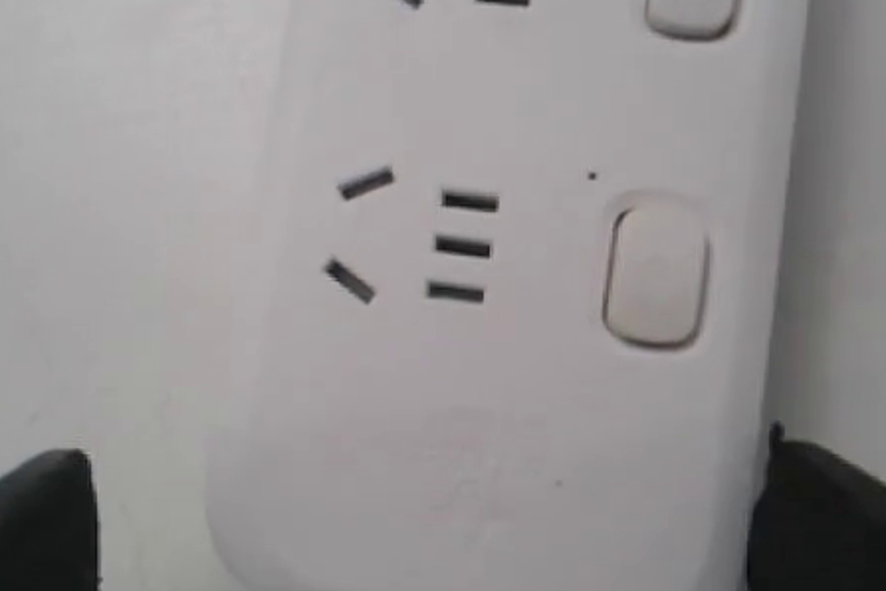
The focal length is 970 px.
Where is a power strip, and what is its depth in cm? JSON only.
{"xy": [488, 437], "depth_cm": 12.2}
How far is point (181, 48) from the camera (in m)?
0.170
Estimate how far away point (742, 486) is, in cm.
12.1
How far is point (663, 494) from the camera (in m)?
0.121
